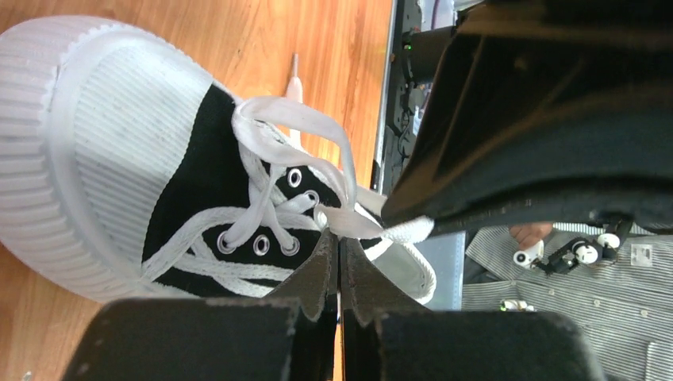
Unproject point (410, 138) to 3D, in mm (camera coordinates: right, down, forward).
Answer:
(88, -72, 446)

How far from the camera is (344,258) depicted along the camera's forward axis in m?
0.11

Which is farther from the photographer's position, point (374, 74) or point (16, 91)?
point (374, 74)

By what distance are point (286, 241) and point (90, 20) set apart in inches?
3.93

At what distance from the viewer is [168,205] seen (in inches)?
4.54

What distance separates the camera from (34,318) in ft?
0.38

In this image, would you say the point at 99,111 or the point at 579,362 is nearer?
the point at 579,362

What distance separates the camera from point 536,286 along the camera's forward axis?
885 mm

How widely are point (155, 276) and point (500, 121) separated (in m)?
0.12

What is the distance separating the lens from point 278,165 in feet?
0.47

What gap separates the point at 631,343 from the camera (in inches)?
29.81

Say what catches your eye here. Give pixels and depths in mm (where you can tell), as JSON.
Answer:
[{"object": "top eyelets", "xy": [261, 244], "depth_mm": 146}, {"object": "white lace", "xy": [289, 119]}]

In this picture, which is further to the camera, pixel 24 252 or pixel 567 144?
pixel 24 252

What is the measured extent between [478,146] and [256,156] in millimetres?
85

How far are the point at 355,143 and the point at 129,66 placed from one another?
9.37 inches

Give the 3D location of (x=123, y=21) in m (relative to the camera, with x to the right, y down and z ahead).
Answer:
(-0.091, -0.071, 0.140)

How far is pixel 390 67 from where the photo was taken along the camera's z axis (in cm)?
40.5

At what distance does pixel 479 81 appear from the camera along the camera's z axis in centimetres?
10.7
